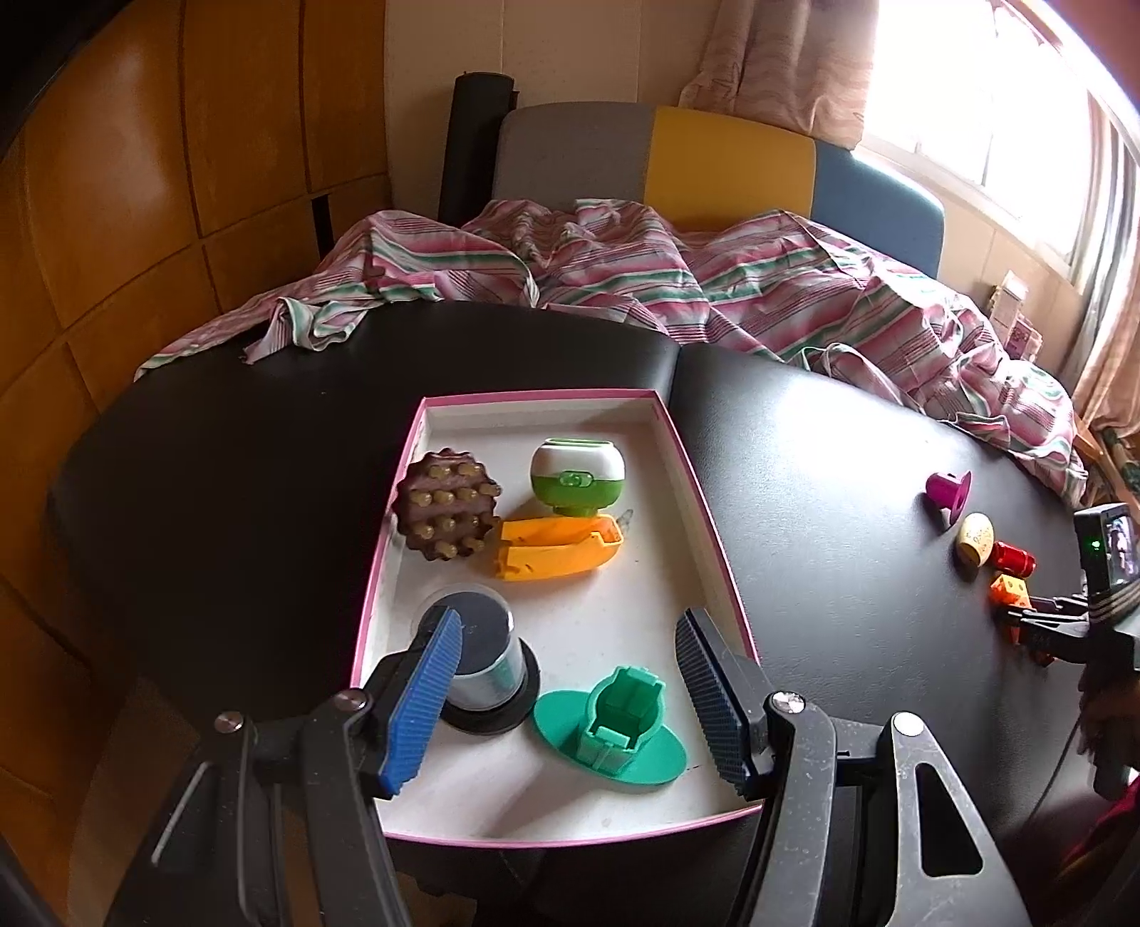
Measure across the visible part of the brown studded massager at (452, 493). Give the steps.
Physical size ≈ 6.2 cm
Opposite edges: (416, 551), (475, 458)
Size in pixels = √((475 - 416)² + (551 - 458)²) = 110 px
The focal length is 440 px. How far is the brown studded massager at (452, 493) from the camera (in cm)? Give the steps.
Distance from the camera = focal length · physical size / size in pixels = 440 · 6.2 / 110 = 24.8 cm
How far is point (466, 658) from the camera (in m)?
0.153
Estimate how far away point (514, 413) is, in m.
0.341
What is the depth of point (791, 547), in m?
0.285
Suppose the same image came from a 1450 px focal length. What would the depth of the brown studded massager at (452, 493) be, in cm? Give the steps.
Distance from the camera = focal length · physical size / size in pixels = 1450 · 6.2 / 110 = 81.7 cm
